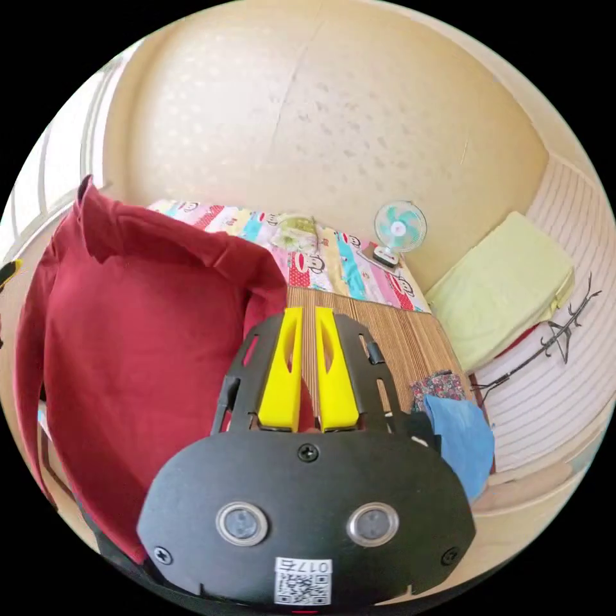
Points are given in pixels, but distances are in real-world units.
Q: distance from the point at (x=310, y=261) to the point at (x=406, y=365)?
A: around 70.9cm
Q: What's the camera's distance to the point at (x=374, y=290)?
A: around 97.1cm
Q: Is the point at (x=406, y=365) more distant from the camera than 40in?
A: no
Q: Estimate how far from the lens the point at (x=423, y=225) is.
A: around 95.4cm
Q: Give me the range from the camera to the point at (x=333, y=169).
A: around 100.2cm
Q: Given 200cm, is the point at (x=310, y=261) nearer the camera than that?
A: yes
